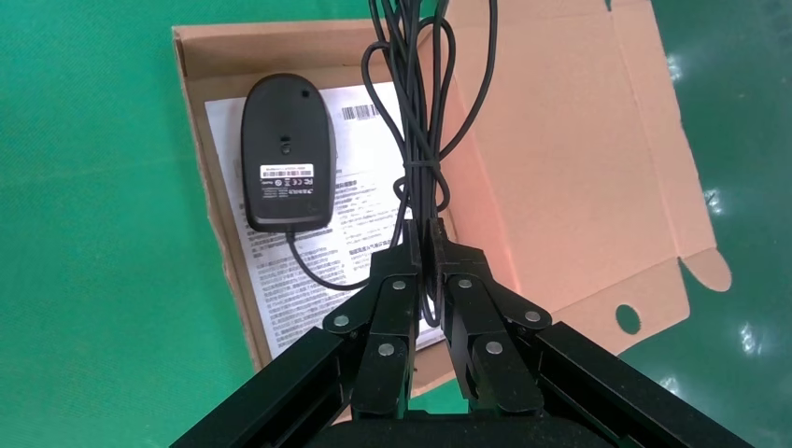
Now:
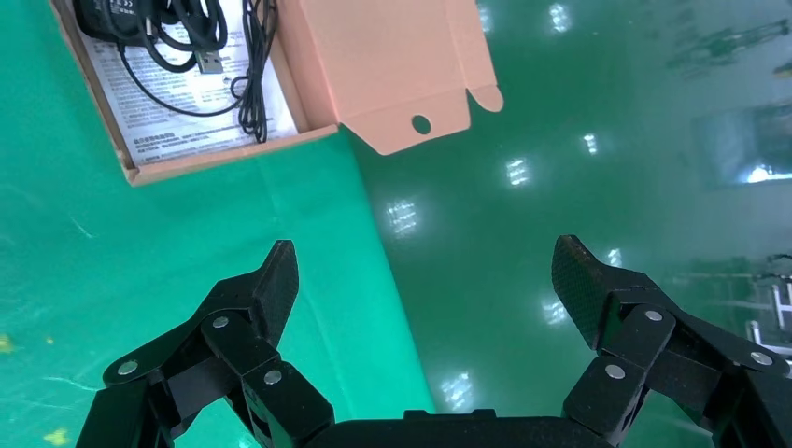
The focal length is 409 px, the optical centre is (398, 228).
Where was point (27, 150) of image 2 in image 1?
[172, 390]
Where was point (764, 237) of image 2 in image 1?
out of view
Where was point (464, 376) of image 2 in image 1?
out of view
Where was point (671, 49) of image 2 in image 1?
out of view
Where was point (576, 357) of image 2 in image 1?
out of view
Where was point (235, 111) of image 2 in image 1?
hidden
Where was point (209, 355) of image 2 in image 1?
on the gripper
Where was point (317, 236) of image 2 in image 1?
out of view
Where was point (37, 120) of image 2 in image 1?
[186, 350]
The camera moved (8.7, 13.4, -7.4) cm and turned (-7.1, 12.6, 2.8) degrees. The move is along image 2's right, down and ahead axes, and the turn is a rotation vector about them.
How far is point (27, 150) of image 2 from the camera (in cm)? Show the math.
Same point in image 1: (172, 390)
Lens distortion: small
With the camera's turn undone = (172, 390) rotated by (7.1, -12.6, -2.8) degrees = (59, 369)
Shift in y = 369 − 150 = 219 px
Pixels from centre = 369 − 228 = 141 px
Depth = (focal length × move down − pixels from centre × move ahead) ÷ shift = (409 × 13.4 − 141 × (-7.4)) ÷ 219 = (5480.6 − (-1043.4)) ÷ 219 = 6524 ÷ 219 = 29.8 cm
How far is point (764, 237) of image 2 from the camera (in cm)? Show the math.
Same point in image 1: out of view, so can't triangulate
Depth by eye ≈ 157.9 cm
